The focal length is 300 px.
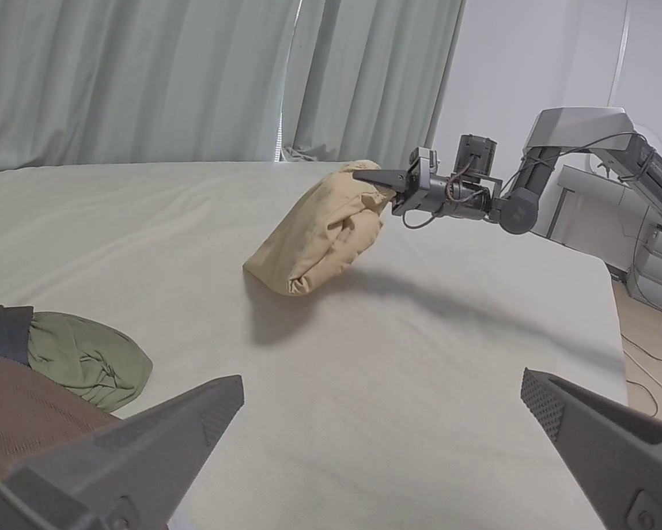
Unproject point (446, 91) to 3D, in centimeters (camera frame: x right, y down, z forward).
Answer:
(85.3, -131.2, 191.2)

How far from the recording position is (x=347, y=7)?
114.2cm

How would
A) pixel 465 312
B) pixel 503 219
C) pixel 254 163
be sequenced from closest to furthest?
pixel 503 219
pixel 465 312
pixel 254 163

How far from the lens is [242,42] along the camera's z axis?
3.305 ft

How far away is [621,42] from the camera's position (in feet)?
4.33

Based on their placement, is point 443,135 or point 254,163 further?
point 443,135

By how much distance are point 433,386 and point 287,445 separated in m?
0.18

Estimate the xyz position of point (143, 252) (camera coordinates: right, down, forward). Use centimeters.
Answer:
(-32.3, -1.6, 48.0)

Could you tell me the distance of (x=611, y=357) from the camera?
398mm

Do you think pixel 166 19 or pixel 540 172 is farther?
pixel 166 19

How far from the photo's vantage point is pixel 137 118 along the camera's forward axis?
0.94 meters

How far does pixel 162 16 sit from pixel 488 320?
1335 millimetres

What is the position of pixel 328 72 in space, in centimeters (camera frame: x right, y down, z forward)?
(-3.6, -94.8, 130.4)

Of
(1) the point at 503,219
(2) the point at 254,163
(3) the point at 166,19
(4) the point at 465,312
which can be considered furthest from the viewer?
(2) the point at 254,163

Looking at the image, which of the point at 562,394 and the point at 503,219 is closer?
the point at 562,394

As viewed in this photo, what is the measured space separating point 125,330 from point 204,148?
3.460 ft

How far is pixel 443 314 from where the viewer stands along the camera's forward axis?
18.60 inches

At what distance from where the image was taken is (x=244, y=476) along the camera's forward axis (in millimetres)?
223

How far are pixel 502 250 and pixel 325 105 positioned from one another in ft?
3.74

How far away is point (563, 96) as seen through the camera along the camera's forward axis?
5.708ft

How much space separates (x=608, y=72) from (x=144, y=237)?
3.18 meters

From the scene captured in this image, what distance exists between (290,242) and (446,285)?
1.130 ft

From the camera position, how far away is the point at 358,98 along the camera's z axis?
1.57 m
